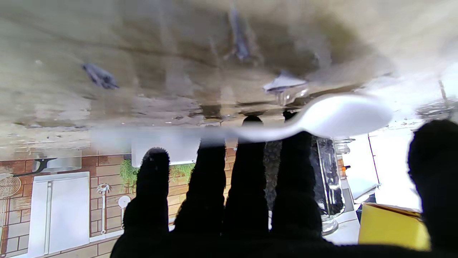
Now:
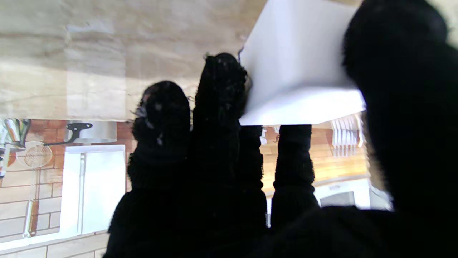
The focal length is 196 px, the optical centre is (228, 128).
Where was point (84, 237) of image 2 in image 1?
[51, 256]
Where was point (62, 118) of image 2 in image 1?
[29, 158]
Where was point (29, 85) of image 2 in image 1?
[3, 152]
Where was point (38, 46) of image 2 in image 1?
[10, 145]
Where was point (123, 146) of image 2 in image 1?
[87, 172]
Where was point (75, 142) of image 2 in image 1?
[42, 172]
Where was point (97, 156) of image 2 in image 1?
[63, 183]
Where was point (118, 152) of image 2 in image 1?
[83, 178]
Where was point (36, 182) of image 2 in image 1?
[6, 210]
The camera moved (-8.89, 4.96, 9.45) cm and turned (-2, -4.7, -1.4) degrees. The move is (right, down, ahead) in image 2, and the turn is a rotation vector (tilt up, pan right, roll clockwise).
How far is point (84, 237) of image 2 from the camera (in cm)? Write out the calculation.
Match in image 1: (51, 256)
Lens distortion: small
Corrected for the turn = (51, 256) rotated by (2, 4.7, 1.4) degrees = (79, 235)
Disparity in x = 79 − 84 = -5 px, too small to triangulate
Estimated depth ≈ 39.9 cm
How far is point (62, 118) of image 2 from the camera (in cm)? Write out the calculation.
Match in image 1: (29, 158)
Lens distortion: small
Corrected for the turn = (29, 158) rotated by (2, 4.7, 1.4) degrees = (59, 145)
Disparity in y = 145 − 118 = 27 px
Pixels from centre = 145 − 128 = 17 px
Depth = (focal length × move down − pixels from centre × move ahead) ÷ disparity = (196 × 4.96 − 17 × 9.45) ÷ 27 = (972.16 − 160.65) ÷ 27 = 811.51 ÷ 27 = 30.1 cm
